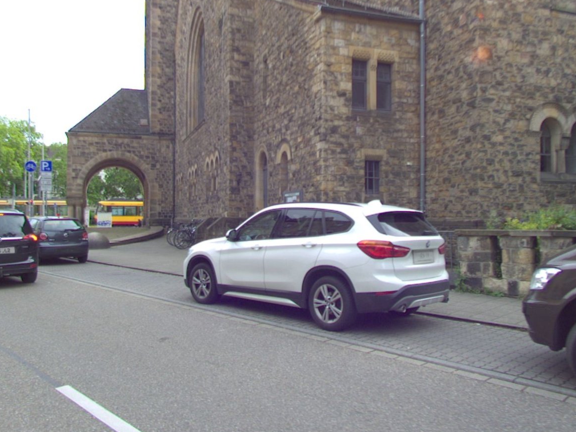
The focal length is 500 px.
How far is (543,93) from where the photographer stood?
13.2 m

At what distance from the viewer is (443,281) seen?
633 centimetres

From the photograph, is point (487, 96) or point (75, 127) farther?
point (75, 127)

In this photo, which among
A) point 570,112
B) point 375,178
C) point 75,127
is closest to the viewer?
point 570,112

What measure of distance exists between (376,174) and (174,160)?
22430mm

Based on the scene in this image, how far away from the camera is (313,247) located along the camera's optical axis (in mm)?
6329

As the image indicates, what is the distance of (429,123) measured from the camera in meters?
14.3

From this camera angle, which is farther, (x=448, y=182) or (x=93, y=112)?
(x=93, y=112)

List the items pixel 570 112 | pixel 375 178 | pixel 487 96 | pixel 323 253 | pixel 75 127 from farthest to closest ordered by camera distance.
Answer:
1. pixel 75 127
2. pixel 375 178
3. pixel 570 112
4. pixel 487 96
5. pixel 323 253

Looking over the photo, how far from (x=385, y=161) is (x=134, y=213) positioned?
54246 mm

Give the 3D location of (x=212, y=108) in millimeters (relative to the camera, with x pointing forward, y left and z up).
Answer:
(22381, 3453, 4770)

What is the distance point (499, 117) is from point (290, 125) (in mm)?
6064

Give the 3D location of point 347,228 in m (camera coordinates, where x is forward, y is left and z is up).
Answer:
(6.16, -0.73, -0.15)

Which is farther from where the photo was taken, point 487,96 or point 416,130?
point 416,130

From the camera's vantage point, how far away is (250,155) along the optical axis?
19682 mm

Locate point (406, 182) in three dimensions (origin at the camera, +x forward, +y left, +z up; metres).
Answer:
(14.46, -3.38, 0.95)

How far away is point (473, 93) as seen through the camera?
12.6 meters

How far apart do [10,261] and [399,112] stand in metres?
10.6

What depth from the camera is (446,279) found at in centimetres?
654

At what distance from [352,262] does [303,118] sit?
9510mm

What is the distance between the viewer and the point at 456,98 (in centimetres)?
1325

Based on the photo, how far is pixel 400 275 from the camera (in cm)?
581

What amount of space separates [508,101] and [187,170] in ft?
64.5
